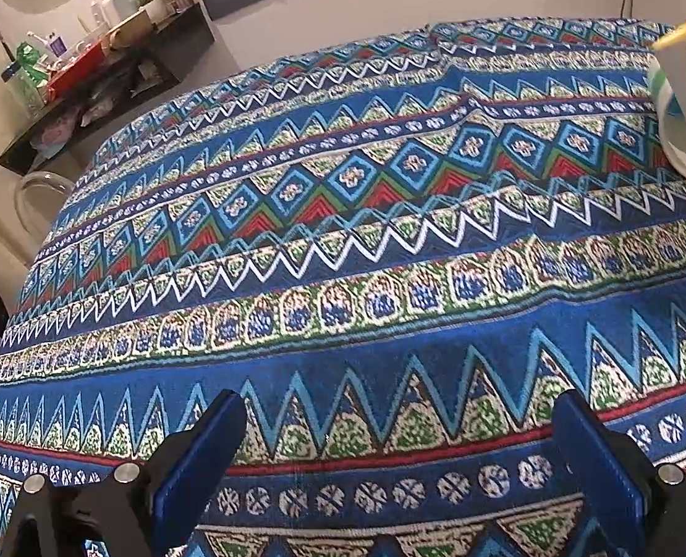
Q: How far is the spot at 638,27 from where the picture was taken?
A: About 0.27 m
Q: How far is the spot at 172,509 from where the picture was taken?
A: About 0.07 m
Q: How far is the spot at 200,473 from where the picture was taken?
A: About 0.08 m
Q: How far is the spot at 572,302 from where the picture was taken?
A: About 0.13 m
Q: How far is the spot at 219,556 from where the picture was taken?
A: About 0.12 m
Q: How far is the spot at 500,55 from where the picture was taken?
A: About 0.27 m
